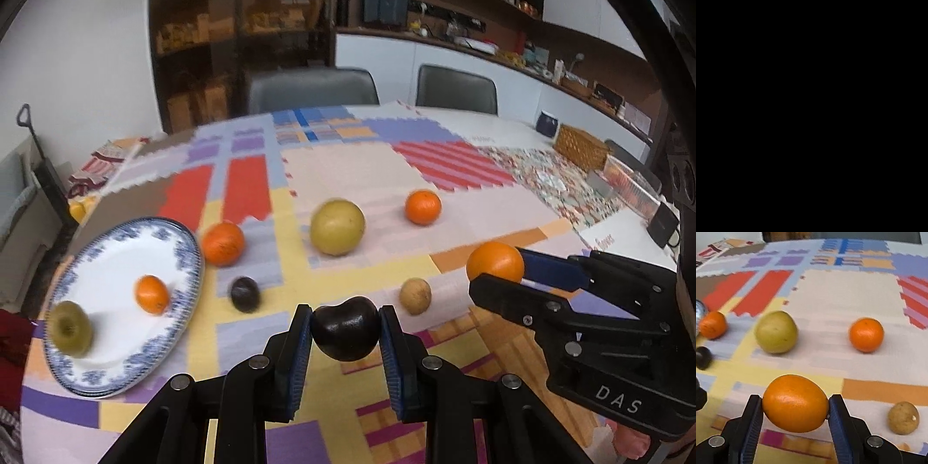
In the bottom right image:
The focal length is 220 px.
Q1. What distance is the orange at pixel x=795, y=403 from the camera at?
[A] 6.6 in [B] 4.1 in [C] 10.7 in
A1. [B]

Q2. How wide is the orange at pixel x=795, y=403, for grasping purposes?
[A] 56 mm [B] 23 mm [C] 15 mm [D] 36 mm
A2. [D]

